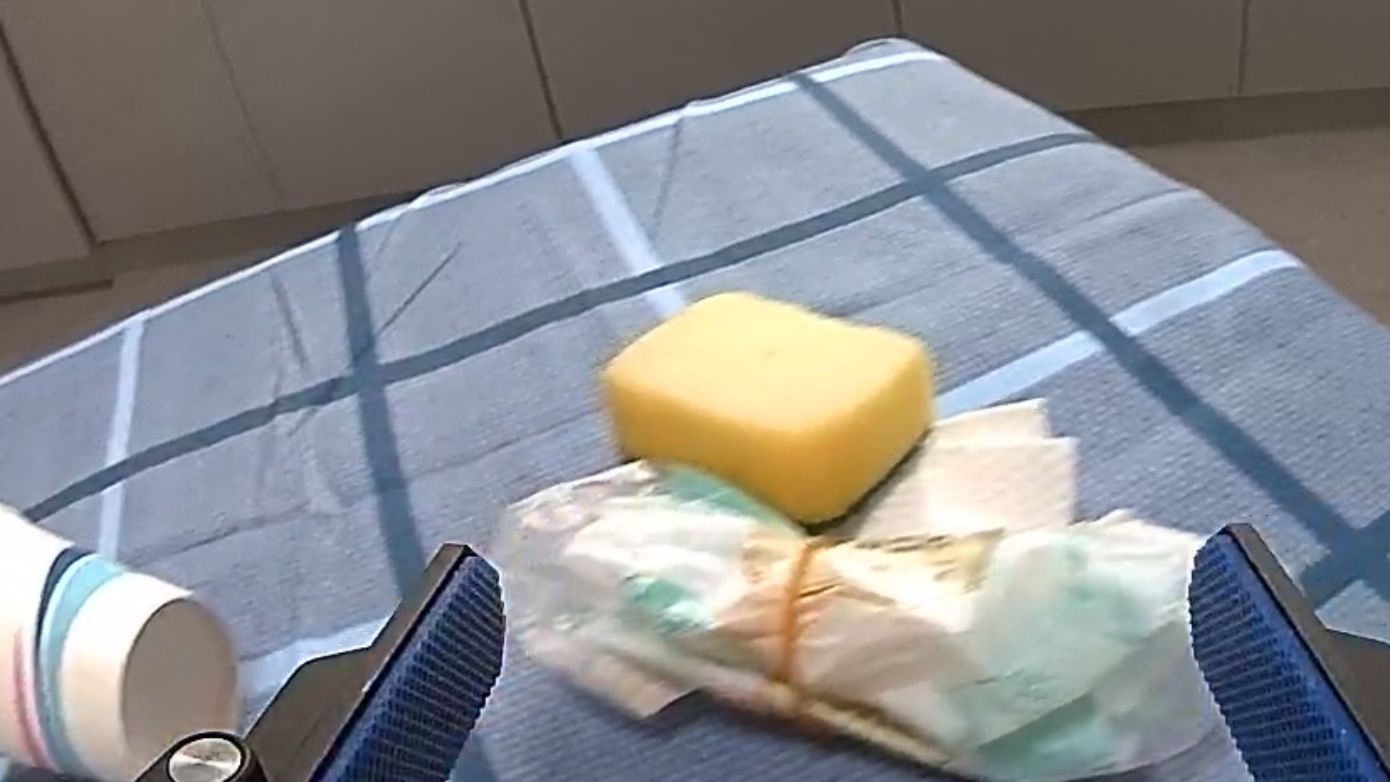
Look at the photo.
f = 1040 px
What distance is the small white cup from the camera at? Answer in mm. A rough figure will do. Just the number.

176

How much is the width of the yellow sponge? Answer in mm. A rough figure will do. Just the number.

75

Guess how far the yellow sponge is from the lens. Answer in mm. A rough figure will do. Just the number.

229

